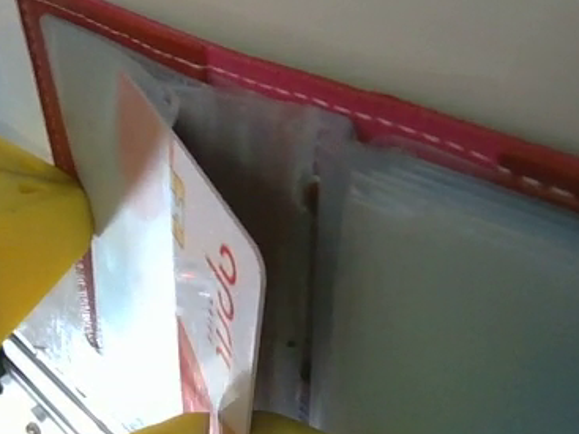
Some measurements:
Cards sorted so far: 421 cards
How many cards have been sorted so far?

421 cards

The holder located at (428,134) is how far from the camera?

0.074m

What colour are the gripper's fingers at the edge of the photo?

Yellow

Please tell me whether the point at (362,289) or the point at (67,352) is farther from the camera.

The point at (67,352)

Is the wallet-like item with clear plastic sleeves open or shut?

Open

Depth to the point at (226,288), please.

0.089m

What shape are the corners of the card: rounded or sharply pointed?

Rounded

